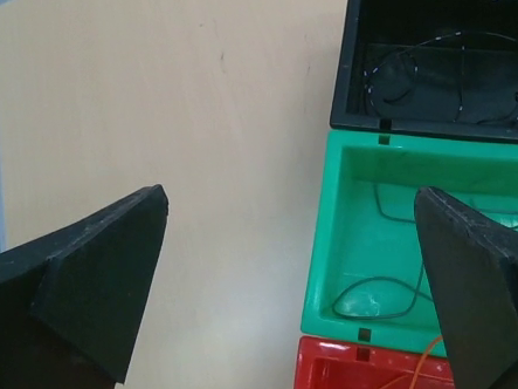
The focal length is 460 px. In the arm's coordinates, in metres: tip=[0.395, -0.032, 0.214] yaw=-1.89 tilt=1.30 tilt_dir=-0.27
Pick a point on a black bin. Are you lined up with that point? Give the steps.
Black bin: pixel (484, 59)
Spot straight below the gripper: (332, 260)
Error right in the picture ≈ 0.121 m
Error up in the picture ≈ 0.165 m
Picture right, in the arm's axes = (cos(yaw), sin(yaw)) = (cos(-1.89), sin(-1.89)) = (-0.314, -0.949)
Picture up, in the arm's axes = (-sin(yaw), cos(yaw)) = (0.949, -0.314)
Move = error right × picture right + error up × picture up = 0.121 × (-0.314, -0.949) + 0.165 × (0.949, -0.314) = (0.119, -0.167) m
Target = tip + move = (0.395, -0.032) + (0.119, -0.167) = (0.514, -0.199) m
Distance to move = √(0.119² + (-0.167)²) = 0.205 m
Lined up (within 0.02 m)? 0.205 ≥ 0.02, so no
